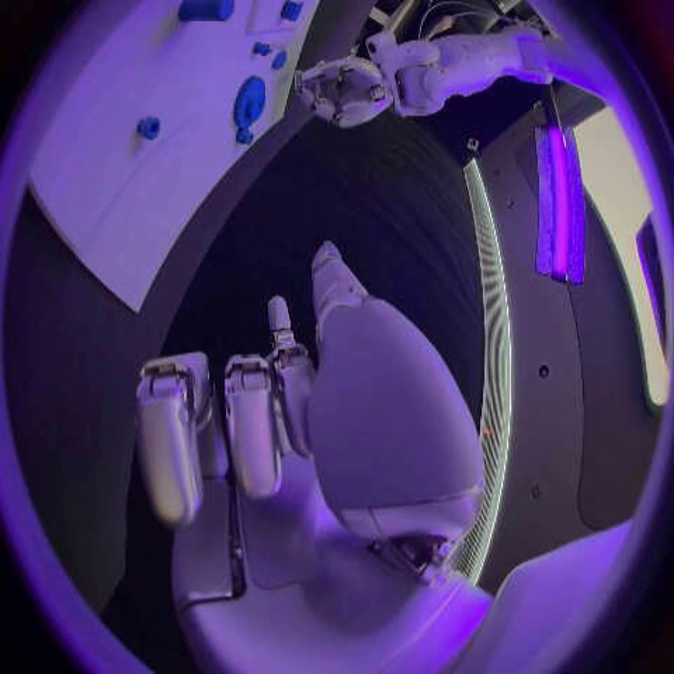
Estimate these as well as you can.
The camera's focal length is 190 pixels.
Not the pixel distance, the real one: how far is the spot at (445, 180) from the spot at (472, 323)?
1.3 m
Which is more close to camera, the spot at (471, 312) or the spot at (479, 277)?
the spot at (471, 312)
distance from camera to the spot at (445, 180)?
1.5 m
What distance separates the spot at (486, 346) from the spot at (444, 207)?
1.0 m
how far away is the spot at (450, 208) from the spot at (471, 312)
0.8 m
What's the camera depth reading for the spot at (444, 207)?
1.3 m
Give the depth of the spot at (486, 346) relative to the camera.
1.3 m
